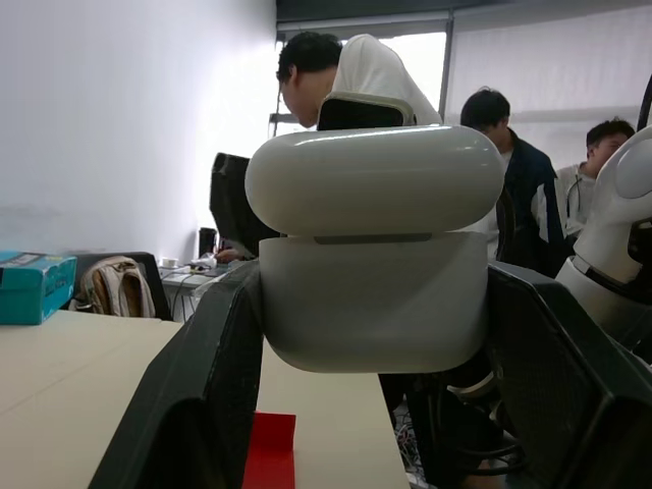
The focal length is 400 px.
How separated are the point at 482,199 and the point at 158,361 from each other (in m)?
0.07

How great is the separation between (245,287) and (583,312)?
64mm

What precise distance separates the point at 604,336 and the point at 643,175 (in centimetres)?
22.1

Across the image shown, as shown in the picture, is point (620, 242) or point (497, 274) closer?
point (497, 274)

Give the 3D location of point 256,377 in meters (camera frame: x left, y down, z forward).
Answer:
(0.014, 0.028, 0.087)

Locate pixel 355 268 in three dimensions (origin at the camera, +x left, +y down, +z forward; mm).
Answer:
(-7, 4, 87)

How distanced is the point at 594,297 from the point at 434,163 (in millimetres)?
246

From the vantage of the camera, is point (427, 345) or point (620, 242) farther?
point (620, 242)

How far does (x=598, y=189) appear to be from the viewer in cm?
25.8

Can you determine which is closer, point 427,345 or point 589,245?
point 427,345

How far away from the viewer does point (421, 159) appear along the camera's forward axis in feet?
0.25

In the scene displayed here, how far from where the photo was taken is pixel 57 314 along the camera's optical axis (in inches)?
32.05

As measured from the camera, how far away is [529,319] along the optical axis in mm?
73

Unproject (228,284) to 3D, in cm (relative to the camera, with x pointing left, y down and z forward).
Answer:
(2.0, 0.8, 8.7)

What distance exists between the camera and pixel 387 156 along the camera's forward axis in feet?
0.25

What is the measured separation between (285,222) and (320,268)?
0.043 feet

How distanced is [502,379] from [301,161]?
0.200ft

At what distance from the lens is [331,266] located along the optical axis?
87 millimetres

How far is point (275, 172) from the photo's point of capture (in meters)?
0.08

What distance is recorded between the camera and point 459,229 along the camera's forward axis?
83 mm

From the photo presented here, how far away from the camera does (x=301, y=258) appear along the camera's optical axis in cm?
8.8
